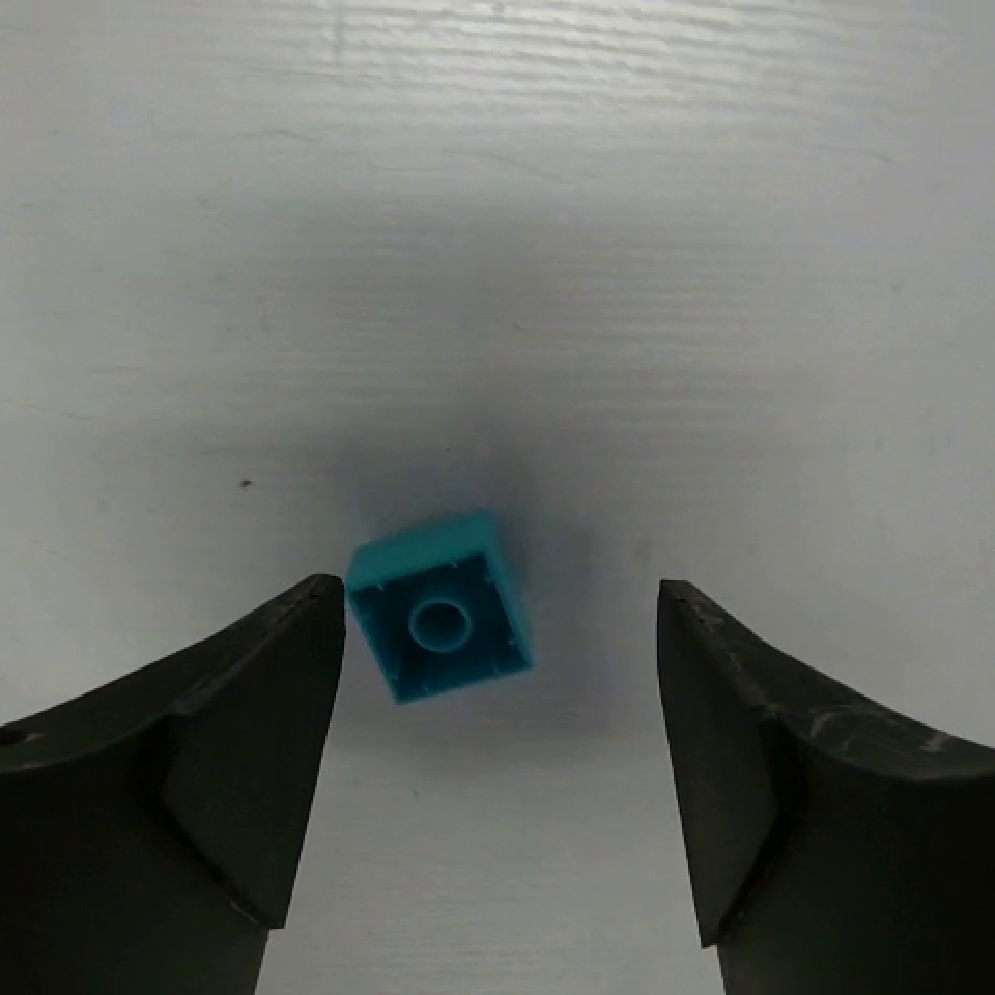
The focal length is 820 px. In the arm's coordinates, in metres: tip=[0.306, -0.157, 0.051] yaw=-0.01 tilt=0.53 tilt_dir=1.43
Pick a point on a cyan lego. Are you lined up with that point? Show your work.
Cyan lego: pixel (442, 608)
Going straight down, the gripper lands at: (492, 547)
Offset right in the image ≈ -0.011 m
Offset up in the image ≈ -0.015 m
Image right, in the arm's axes = (cos(yaw), sin(yaw)) = (cos(-0.01), sin(-0.01)) = (1.000, -0.010)
Image up, in the arm's axes = (-sin(yaw), cos(yaw)) = (0.010, 1.000)
Move = offset right × image right + offset up × image up = -0.011 × (1.000, -0.010) + (-0.015) × (0.010, 1.000) = (-0.011, -0.015) m
New position = tip + move = (0.306, -0.157) + (-0.011, -0.015) = (0.295, -0.172) m
Length of the move = √((-0.011)² + (-0.015)²) = 0.019 m
Lined up (within 0.02 m)? 0.019 < 0.02, so yes
